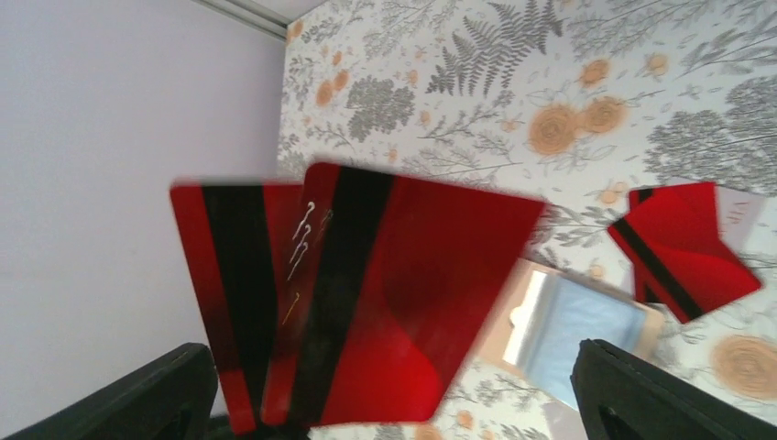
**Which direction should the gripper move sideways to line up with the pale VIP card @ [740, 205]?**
right

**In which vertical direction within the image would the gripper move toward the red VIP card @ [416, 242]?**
up

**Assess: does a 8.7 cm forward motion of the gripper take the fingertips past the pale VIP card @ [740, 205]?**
No

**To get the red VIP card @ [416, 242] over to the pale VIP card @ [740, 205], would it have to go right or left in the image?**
right

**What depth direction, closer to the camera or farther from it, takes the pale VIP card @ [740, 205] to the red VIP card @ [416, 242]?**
closer

